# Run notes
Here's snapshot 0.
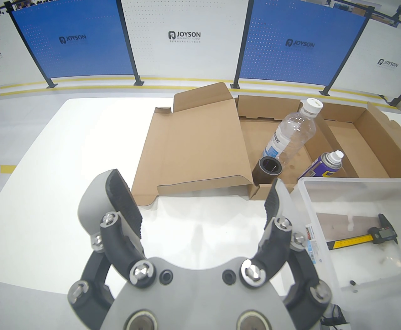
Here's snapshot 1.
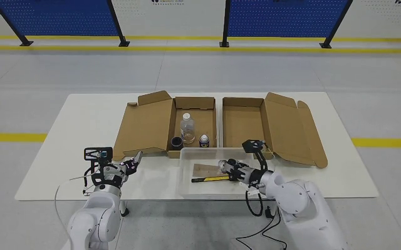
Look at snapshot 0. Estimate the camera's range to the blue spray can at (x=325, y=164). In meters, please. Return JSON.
{"answer_m": 0.29}
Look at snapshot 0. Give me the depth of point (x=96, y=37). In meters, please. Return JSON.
{"answer_m": 1.82}
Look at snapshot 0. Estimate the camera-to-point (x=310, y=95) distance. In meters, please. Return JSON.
{"answer_m": 2.17}
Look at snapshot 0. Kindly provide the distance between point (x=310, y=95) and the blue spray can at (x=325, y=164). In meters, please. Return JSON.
{"answer_m": 2.63}
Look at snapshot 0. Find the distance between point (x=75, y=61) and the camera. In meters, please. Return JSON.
{"answer_m": 2.05}
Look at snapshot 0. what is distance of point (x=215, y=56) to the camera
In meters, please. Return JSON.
{"answer_m": 2.01}
